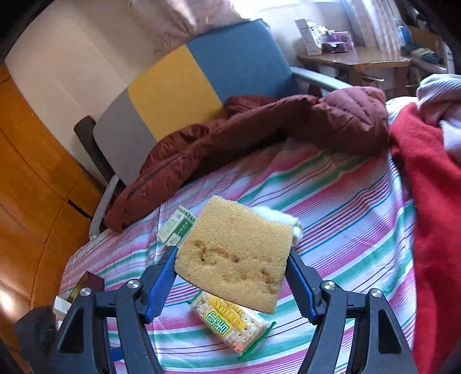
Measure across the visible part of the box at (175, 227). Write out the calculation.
Real size ≈ 7.1 cm
Edge pixels: (163, 244), (189, 210)
Size in the image = √((189 − 163)² + (244 − 210)²) = 43 px
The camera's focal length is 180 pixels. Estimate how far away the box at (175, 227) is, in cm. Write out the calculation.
Depth = focal length × real size ÷ size in the image = 180 × 7.1 ÷ 43 = 29.7 cm
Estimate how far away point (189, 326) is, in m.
0.195
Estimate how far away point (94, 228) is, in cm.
67.7
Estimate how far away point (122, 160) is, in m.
0.876
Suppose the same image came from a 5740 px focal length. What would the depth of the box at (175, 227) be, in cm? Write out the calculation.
Depth = focal length × real size ÷ size in the image = 5740 × 7.1 ÷ 43 = 947.8 cm
